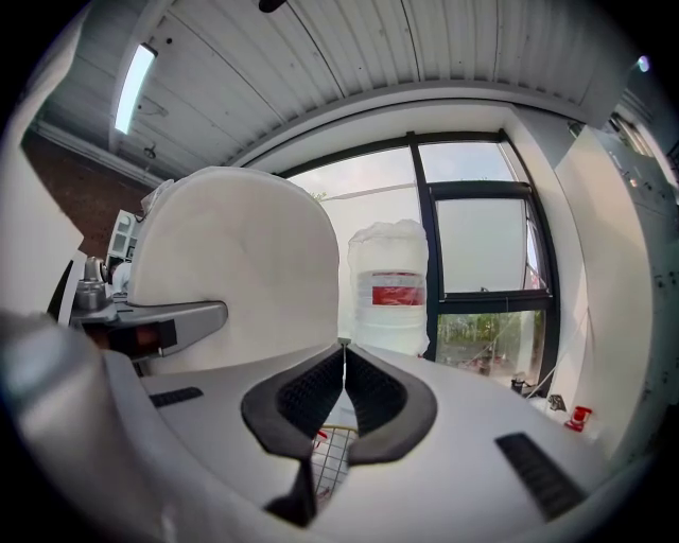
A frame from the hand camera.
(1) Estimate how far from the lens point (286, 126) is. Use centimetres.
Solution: 127.2
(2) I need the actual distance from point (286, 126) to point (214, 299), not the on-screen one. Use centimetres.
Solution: 193.0
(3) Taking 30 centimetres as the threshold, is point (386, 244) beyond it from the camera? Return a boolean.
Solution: True
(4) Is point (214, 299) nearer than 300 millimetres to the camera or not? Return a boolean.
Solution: True
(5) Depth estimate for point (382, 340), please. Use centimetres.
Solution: 42.5
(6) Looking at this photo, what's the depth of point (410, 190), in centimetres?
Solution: 108.9
